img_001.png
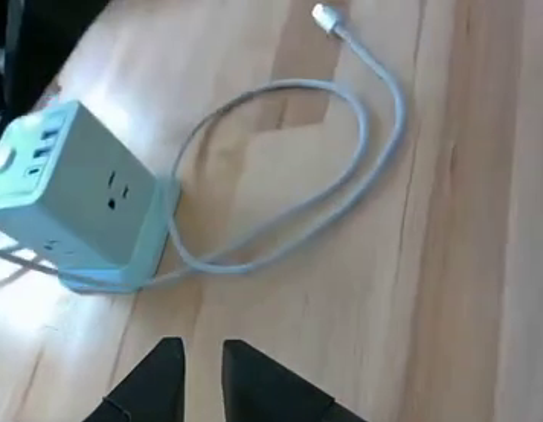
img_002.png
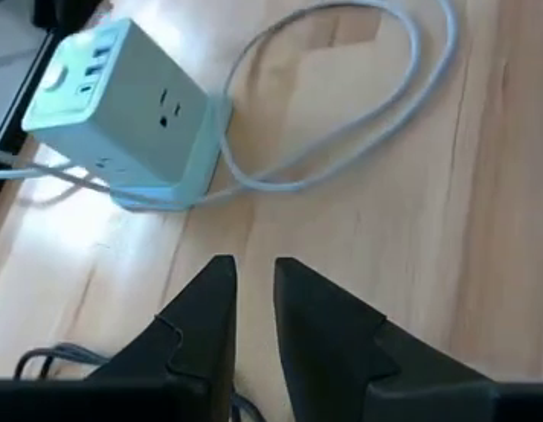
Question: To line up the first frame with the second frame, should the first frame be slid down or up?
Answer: up

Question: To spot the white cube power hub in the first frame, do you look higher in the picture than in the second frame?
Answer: no

